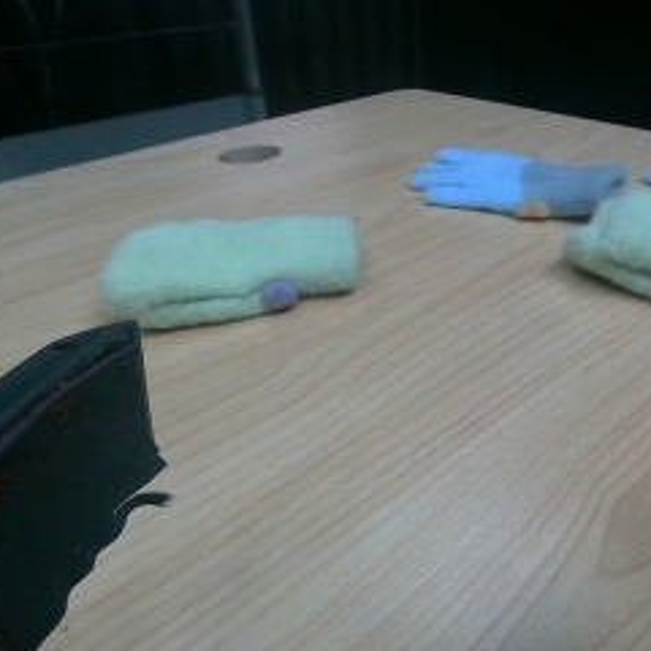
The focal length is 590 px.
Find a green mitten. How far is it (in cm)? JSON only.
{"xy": [196, 272], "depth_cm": 24.9}
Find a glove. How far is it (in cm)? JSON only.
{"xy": [473, 180], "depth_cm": 36.3}
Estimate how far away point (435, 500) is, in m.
0.167
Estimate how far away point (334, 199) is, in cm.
37.3
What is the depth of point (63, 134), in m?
1.465
